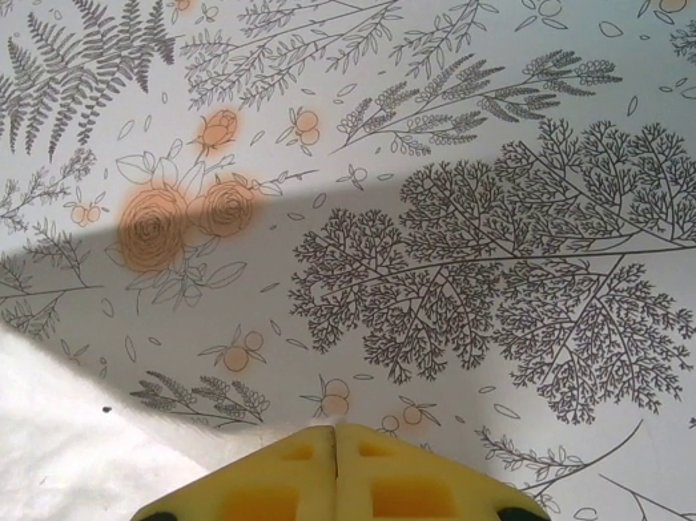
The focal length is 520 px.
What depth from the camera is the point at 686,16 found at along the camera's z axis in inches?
7.37

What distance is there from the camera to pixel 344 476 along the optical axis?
0.07 meters

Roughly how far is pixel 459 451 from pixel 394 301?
0.06m

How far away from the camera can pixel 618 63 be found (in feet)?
0.63

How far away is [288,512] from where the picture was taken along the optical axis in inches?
2.84

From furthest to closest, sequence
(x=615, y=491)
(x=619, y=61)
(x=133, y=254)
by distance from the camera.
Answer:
(x=133, y=254) > (x=619, y=61) > (x=615, y=491)

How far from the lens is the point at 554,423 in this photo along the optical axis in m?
0.18

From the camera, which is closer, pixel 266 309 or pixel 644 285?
pixel 644 285

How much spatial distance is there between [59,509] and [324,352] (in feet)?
0.48

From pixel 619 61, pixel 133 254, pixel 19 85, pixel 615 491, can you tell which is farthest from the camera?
pixel 19 85

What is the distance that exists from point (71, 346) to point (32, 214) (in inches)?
3.09

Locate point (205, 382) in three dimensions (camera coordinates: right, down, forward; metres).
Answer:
(-0.061, 0.052, 0.221)

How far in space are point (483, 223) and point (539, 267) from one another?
2.6cm

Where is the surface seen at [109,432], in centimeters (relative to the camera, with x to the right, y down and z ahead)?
(-10.8, 7.8, 23.2)

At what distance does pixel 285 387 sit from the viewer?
21.0 cm

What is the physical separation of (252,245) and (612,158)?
14.5 centimetres

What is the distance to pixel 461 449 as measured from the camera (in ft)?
0.61

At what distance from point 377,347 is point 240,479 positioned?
133 mm

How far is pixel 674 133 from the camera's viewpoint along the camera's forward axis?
0.18 meters

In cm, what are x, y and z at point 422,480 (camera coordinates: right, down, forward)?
(1.0, 3.0, 7.1)

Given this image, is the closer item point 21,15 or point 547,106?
point 547,106

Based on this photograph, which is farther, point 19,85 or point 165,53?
point 19,85

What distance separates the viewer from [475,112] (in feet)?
0.67
